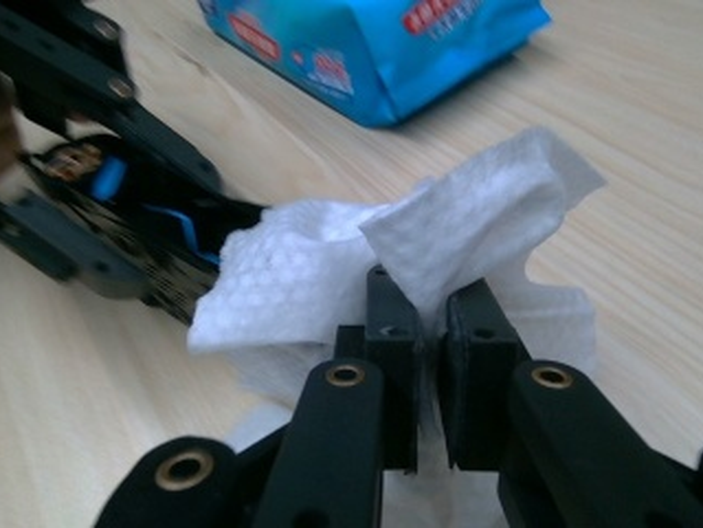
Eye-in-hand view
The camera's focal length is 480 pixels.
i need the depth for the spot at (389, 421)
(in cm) about 7.6 cm
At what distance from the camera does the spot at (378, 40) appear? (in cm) about 20.9 cm
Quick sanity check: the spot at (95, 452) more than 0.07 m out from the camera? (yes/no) yes
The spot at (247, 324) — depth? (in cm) about 10.6 cm
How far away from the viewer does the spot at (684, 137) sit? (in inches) about 8.3 in
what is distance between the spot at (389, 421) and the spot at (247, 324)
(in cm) about 4.3 cm
